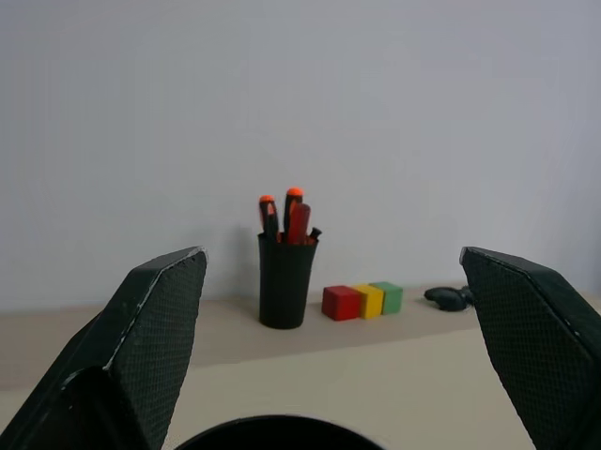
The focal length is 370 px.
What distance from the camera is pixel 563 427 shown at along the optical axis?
0.063 meters

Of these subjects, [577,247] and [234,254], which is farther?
[577,247]

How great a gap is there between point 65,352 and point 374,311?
1.756 ft

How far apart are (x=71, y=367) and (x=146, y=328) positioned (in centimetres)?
1.3

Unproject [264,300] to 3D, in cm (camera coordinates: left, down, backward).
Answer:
(4.7, 9.7, -48.7)

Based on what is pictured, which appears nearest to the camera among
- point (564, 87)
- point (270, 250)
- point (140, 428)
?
point (140, 428)

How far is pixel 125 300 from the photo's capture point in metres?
0.067

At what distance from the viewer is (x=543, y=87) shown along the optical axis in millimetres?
795

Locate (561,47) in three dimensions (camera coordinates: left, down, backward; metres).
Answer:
(-0.569, -0.393, -0.795)

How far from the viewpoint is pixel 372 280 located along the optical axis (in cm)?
69.0

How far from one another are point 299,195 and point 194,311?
404 millimetres

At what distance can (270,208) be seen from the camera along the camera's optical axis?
19.75 inches

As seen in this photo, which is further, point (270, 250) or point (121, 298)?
point (270, 250)

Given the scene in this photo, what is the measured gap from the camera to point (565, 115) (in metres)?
0.831

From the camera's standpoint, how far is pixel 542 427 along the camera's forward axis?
0.224 ft

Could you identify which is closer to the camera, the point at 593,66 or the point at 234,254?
the point at 234,254

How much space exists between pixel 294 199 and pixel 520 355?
16.49 inches

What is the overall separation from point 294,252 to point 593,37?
0.896 meters

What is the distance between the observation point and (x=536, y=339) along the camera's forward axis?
70mm

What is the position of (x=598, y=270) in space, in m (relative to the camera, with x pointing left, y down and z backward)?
(-0.806, 0.118, -0.985)

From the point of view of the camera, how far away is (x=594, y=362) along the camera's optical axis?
0.057 m

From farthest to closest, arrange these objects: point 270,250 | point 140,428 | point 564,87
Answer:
point 564,87, point 270,250, point 140,428
